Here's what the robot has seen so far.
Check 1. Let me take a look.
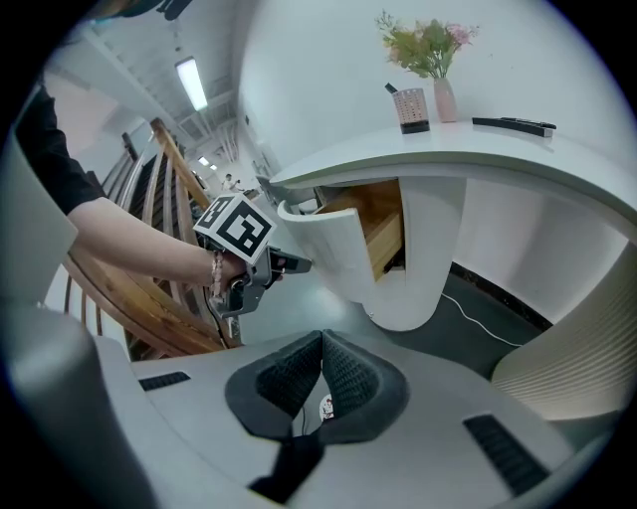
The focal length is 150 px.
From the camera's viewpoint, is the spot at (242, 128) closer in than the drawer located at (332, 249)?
No.
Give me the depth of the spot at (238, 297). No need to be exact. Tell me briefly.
The spot at (238, 297) sits about 8 inches away.
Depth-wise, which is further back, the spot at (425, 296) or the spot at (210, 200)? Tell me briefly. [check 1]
The spot at (210, 200) is the farther one.
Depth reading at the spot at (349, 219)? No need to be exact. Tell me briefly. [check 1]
I'd say 7 inches.
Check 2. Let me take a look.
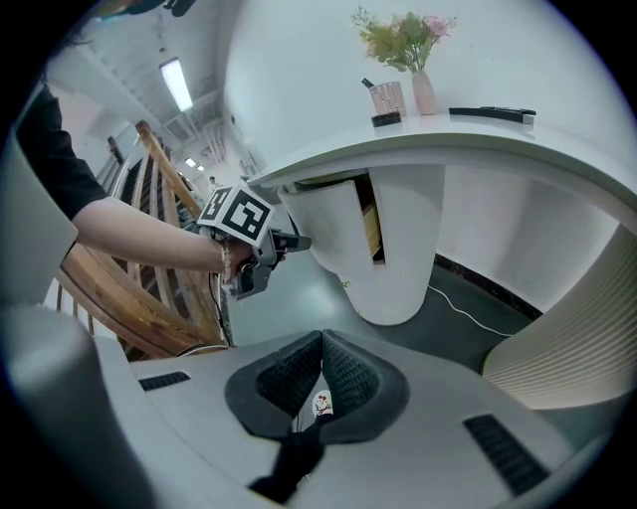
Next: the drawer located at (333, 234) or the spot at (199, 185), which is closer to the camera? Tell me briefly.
The drawer located at (333, 234), by the look of it.
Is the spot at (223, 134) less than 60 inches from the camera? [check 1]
No.
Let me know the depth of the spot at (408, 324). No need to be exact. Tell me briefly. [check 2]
Depth: 25 inches.
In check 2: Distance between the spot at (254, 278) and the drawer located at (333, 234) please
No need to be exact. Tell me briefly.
I'd say 6 inches.
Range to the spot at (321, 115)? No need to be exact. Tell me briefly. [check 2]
It's about 29 inches away.
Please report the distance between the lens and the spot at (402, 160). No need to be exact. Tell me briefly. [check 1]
The depth is 4 inches.
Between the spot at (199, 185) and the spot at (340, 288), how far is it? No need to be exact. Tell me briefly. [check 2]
It comes to 193 inches.
